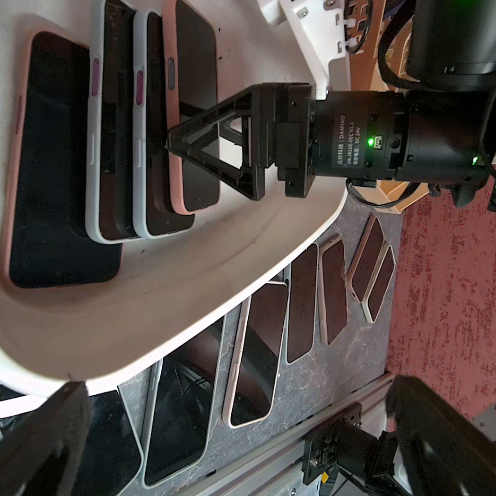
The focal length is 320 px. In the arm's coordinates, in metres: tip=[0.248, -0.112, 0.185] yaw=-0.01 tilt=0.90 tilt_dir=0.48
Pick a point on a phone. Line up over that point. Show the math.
Phone: at (51, 256)
Spot straight below the gripper: (55, 283)
Gap right in the image ≈ -0.001 m
Gap up in the image ≈ 0.016 m
Image right, in the arm's axes = (cos(yaw), sin(yaw)) = (cos(-0.01), sin(-0.01)) = (1.000, -0.010)
Image up, in the arm's axes = (-sin(yaw), cos(yaw)) = (0.010, 1.000)
Move = gap right × image right + gap up × image up = -0.001 × (1.000, -0.010) + 0.016 × (0.010, 1.000) = (-0.001, 0.016) m
New position = tip + move = (0.248, -0.112) + (-0.001, 0.016) = (0.247, -0.096) m
Length of the move = √((-0.001)² + 0.016²) = 0.016 m
Lined up already (within 0.02 m)? 0.016 < 0.02, so yes
